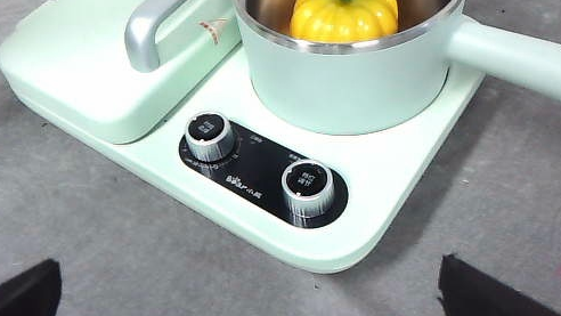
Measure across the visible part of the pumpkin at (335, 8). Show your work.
True span ≈ 7.7 cm
Edge pixels: (293, 8), (398, 8)
Span in pixels = 398 - 293 = 105 px
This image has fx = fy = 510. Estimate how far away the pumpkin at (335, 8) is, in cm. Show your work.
Distance = focal length · true span / span in pixels = 510 · 7.7 / 105 = 37.4 cm
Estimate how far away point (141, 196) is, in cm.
43.2
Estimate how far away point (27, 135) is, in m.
0.50
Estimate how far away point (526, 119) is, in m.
0.42
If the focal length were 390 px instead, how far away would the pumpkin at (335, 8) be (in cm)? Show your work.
Distance = focal length · true span / span in pixels = 390 · 7.7 / 105 = 28.6 cm
